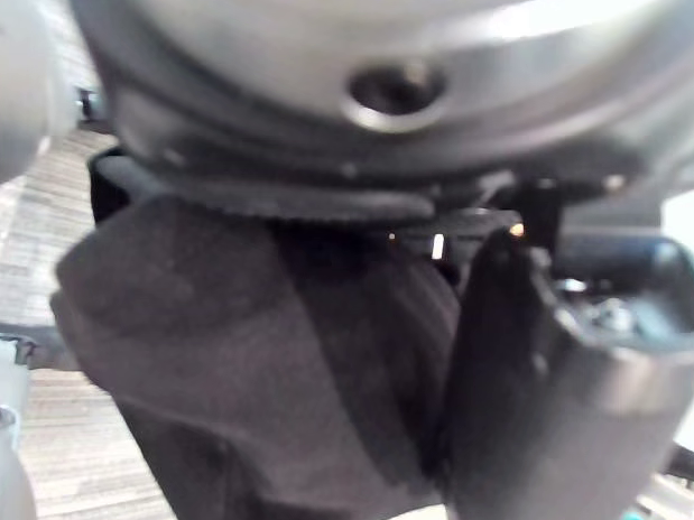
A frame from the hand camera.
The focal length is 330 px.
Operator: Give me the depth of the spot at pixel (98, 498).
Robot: 72.5 cm
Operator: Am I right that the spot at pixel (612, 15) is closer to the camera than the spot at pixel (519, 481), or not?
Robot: Yep
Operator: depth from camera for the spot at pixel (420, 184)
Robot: 6.1 cm
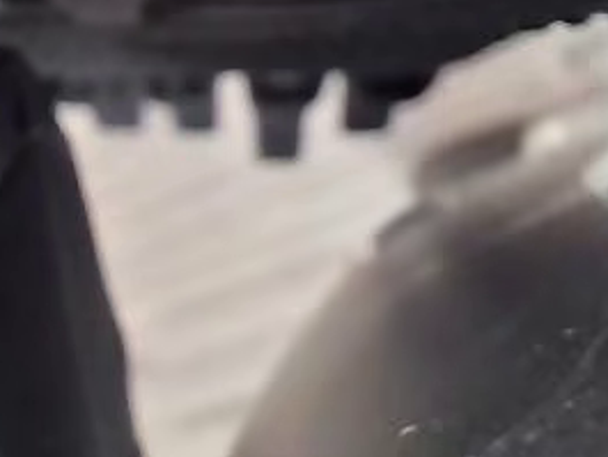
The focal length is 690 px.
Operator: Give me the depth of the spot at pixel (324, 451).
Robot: 7.1 cm
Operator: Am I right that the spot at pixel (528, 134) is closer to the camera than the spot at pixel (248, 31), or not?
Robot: Nope
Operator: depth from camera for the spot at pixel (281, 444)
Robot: 8.0 cm
